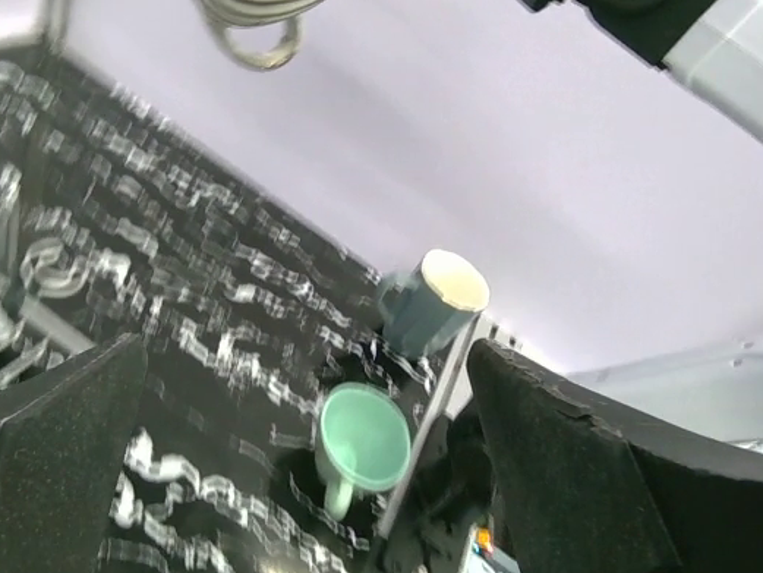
Question: With the gripper opened to 20 cm, will the mug located at (437, 299) fit between the fingers?
Answer: yes

Question: Give the depth of the mug located at (437, 299) relative to the camera.
Answer: 58.9 cm

Question: What distance separates the teal cup located at (362, 443) from the camera?
Answer: 52.5 cm

